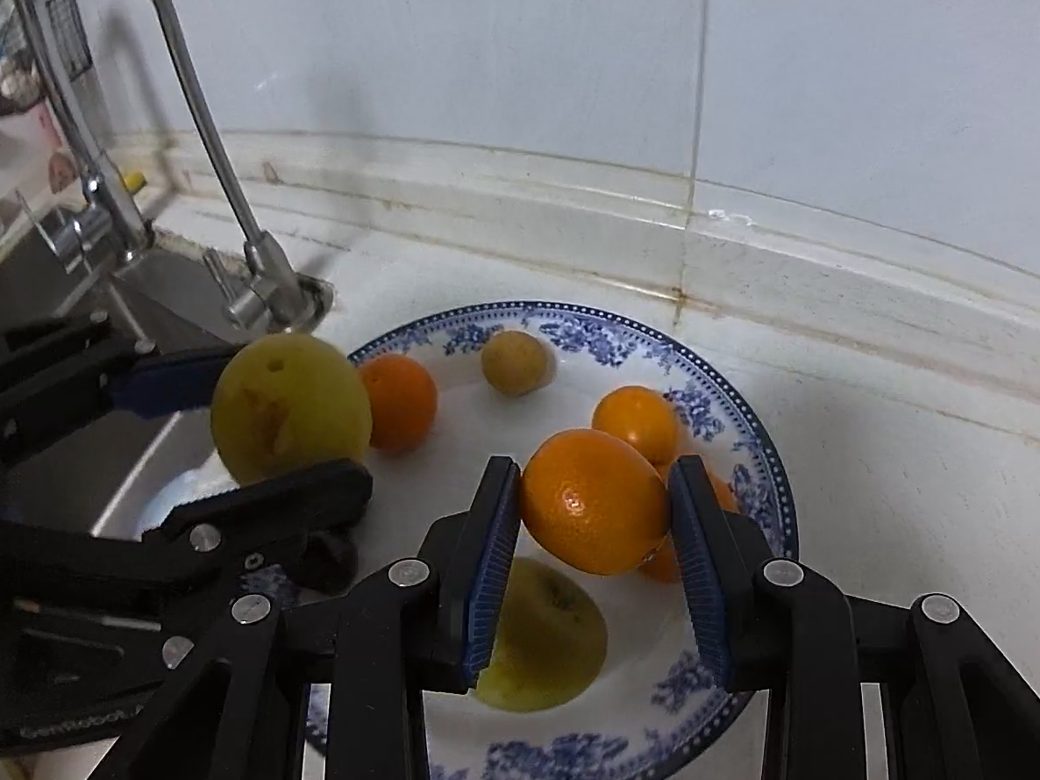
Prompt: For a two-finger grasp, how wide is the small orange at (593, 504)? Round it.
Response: 3 centimeters

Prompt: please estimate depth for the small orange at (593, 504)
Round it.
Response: 11 centimeters

